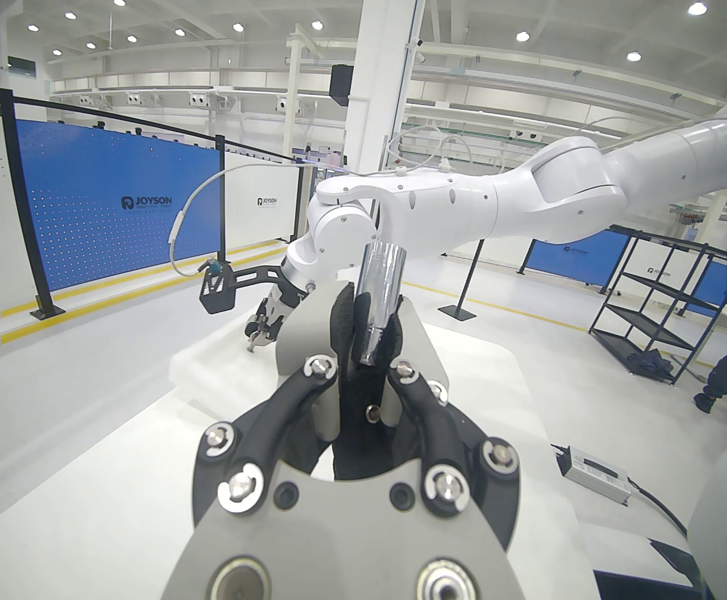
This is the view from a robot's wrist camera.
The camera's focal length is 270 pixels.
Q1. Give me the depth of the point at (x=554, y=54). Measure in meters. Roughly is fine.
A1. 3.99 meters

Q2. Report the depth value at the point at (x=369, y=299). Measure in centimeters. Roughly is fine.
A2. 12 centimeters

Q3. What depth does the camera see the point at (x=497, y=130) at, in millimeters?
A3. 5145 millimeters

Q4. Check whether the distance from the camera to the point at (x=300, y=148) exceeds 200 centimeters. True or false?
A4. true

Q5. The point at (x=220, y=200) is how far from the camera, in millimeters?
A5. 2573 millimeters

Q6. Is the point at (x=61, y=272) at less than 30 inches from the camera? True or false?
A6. false

